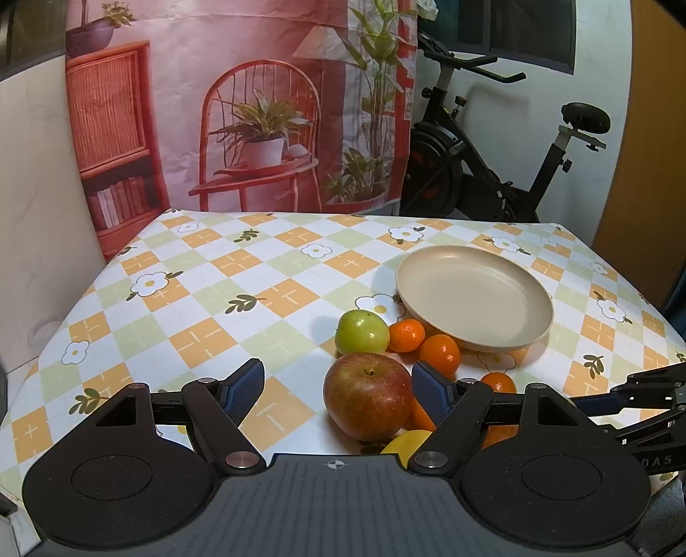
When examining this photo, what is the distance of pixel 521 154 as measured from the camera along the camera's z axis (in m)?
1.240

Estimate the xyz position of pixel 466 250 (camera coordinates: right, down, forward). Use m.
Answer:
(0.182, -0.054, 0.420)

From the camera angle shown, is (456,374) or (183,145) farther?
(183,145)

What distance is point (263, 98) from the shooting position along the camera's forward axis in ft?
2.572

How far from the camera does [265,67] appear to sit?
2.399 feet

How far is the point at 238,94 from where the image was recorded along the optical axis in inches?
28.56

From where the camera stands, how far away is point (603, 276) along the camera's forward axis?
16.65 inches

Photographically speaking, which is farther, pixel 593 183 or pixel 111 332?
pixel 593 183

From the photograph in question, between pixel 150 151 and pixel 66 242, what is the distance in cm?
45.8

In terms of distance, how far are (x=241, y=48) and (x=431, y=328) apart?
844mm

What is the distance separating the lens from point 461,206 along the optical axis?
137.5 centimetres

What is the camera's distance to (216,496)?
47 mm

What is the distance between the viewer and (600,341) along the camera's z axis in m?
0.299

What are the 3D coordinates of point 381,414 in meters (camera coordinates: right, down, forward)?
(0.029, 0.080, 0.195)

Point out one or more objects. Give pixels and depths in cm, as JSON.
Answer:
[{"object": "red apple", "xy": [368, 396], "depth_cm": 19.7}, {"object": "printed backdrop", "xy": [240, 107], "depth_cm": 75.3}, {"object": "exercise bike", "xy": [480, 193], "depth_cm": 124.2}]

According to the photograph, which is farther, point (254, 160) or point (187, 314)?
point (254, 160)

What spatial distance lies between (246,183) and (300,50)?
45.3 centimetres

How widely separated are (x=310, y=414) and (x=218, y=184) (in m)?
0.779
